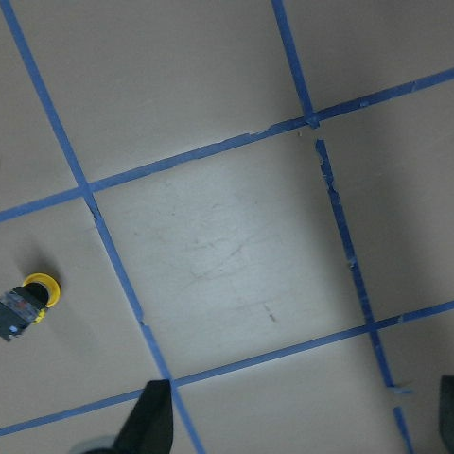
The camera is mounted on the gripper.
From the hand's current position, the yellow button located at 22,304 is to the left.
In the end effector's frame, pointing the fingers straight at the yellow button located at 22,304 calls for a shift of 24.8 cm left and 4.3 cm down.
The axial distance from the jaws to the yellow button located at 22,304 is 24.9 cm.
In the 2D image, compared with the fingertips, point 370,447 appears lower.
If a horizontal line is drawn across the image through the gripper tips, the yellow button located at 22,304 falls above it.
